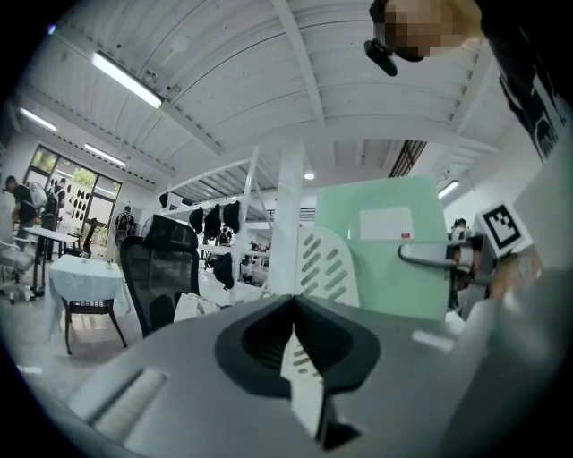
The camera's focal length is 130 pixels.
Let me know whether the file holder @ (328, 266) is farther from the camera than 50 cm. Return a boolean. False
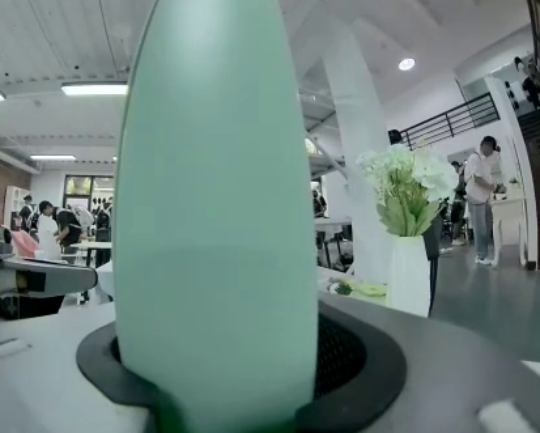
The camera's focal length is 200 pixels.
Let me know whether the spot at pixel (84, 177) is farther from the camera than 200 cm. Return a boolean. True
